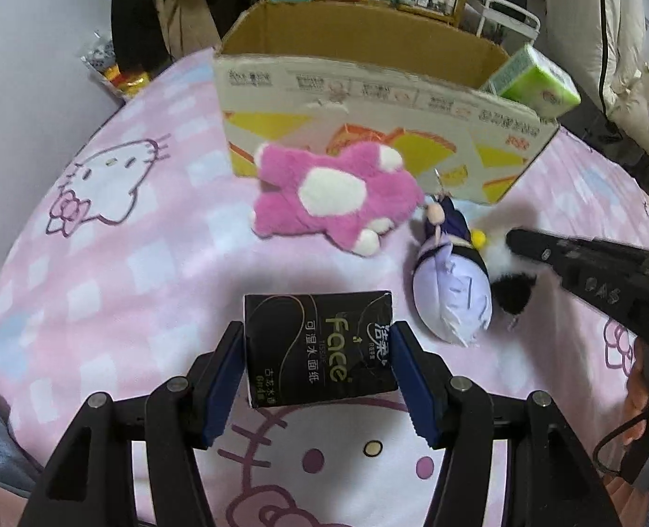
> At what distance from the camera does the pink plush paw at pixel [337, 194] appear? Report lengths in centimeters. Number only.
18.6
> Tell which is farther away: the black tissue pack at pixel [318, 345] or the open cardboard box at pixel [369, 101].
open cardboard box
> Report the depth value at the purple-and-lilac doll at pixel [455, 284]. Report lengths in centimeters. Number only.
15.0
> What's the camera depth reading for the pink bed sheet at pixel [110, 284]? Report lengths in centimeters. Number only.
18.2
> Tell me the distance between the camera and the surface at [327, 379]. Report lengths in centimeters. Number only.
10.8
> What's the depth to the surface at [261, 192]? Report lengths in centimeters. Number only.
22.4
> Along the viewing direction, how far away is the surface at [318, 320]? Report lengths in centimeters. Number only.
11.4
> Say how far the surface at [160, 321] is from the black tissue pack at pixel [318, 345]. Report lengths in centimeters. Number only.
12.8
